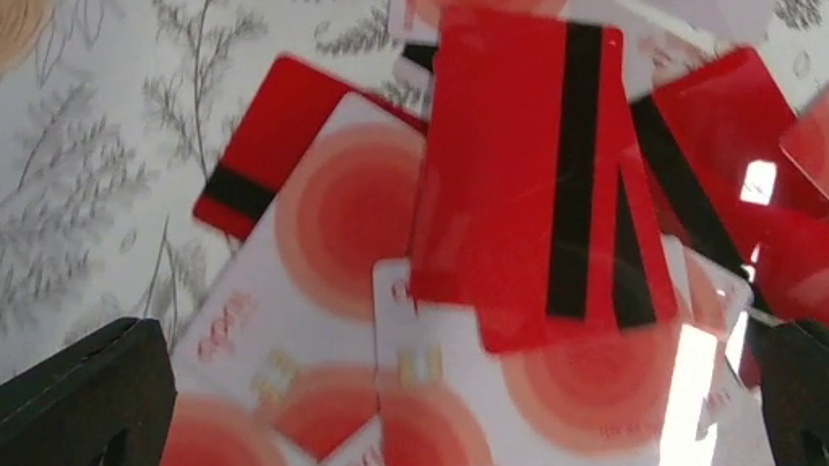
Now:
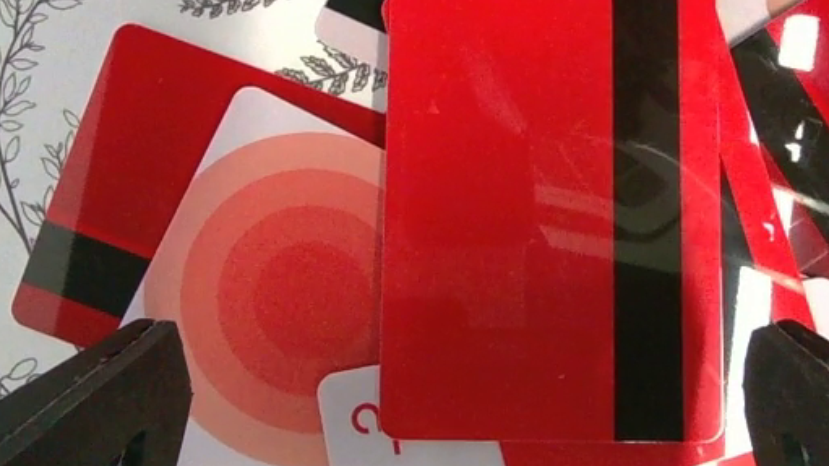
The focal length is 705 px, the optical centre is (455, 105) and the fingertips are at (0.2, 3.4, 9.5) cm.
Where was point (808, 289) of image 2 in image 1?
[664, 241]
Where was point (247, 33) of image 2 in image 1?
[352, 65]
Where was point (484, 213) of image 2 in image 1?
[480, 181]
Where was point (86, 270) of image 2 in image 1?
[240, 192]
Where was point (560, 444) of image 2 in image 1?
[512, 313]
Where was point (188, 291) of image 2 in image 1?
[301, 208]
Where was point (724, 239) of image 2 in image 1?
[617, 208]
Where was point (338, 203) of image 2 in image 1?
[396, 166]
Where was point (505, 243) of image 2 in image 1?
[491, 200]
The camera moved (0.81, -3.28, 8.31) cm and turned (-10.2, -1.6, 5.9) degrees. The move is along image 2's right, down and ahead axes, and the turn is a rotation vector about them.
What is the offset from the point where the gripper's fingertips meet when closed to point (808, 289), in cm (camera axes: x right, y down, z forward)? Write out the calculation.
In image 1: (664, 241)
Lens distortion: small
With the camera's turn undone = (664, 241) rotated by (10.2, 1.6, -5.9) degrees = (689, 92)
Shift in y = 92 - 289 = -197 px
Pixels from centre = 92 - 105 = -13 px
Depth = (focal length × move down - pixels from centre × move ahead) / shift = (705 × (-3.28) - (-13) × 8.31) / (-197) = (-2312.4 - (-108.03)) / (-197) = -2204.37 / (-197) = 11.2 cm
Right of the camera = (x - centre x) × depth / focal length = (808 - 455) × 11.2 / 705 = 5.6 cm
Down from the camera = (y - centre y) × depth / focal length = (289 - 105) × 11.2 / 705 = 2.9 cm
From the fingertips = (right, down, depth) - fingertips = (5.6, 2.9, 11.2) - (0.2, 3.4, 9.5) = (5.4, -0.5, 1.7) cm
Between the fingers? no
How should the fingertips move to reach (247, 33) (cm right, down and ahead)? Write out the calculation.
In image 1: (352, 65)
Lens distortion: small
With the camera's turn undone = (352, 65) rotated by (10.2, 1.6, -5.9) degrees = (360, -53)
Shift in x = 360 - 247 = 113 px
Pixels from centre = 360 - 455 = -95 px
Depth = (focal length × move right - pixels from centre × move ahead) / shift = (705 × 0.81 - (-95) × 8.31) / 113 = (571.05 - (-789.45)) / 113 = 1360.5 / 113 = 12.0 cm
Right of the camera = (x - centre x) × depth / focal length = (247 - 455) × 12.0 / 705 = -3.5 cm
Down from the camera = (y - centre y) × depth / focal length = (33 - 105) × 12.0 / 705 = -1.2 cm
From the fingertips = (right, down, depth) - fingertips = (-3.5, -1.2, 12.0) - (0.2, 3.4, 9.5) = (-3.7, -4.6, 2.5) cm
Between the fingers? no
